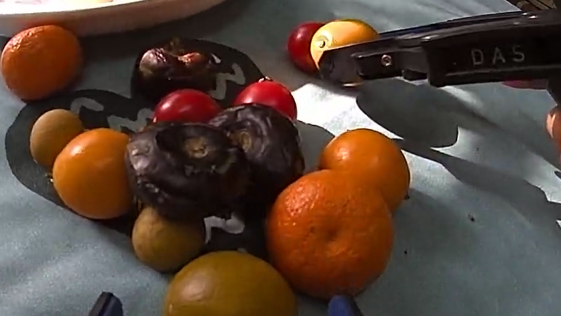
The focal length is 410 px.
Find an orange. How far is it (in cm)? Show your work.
Pixel: (329, 226)
Endpoints: (288, 186), (372, 281)
Size in the image = √((372 − 288)² + (281 − 186)²) = 127 px
True size ≈ 4.3 cm
Depth = focal length × true size / size in the image = 410 × 4.3 / 127 = 13.9 cm
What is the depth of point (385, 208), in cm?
13.3
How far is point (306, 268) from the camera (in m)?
0.129
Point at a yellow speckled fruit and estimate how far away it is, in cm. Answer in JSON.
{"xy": [229, 313], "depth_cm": 11.0}
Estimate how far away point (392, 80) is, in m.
0.238
